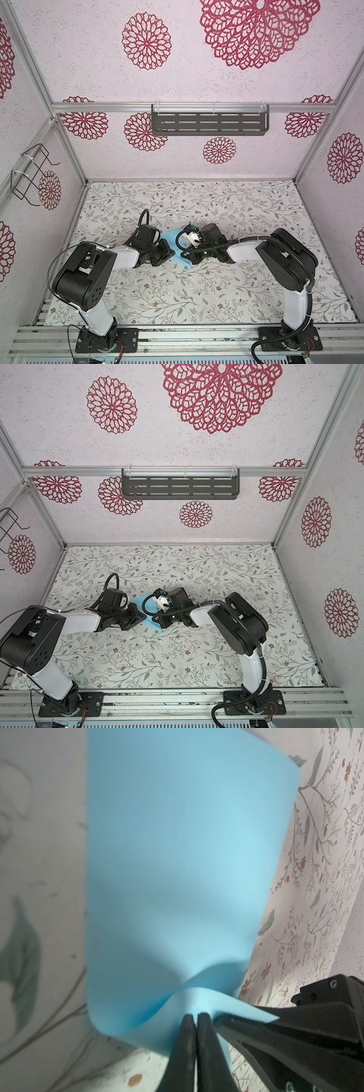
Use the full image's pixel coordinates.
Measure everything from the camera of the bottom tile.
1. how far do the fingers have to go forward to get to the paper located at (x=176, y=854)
0.013 meters forward.
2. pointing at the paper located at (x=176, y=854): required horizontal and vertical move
Correction is 0.007 meters left and 0.071 meters up.
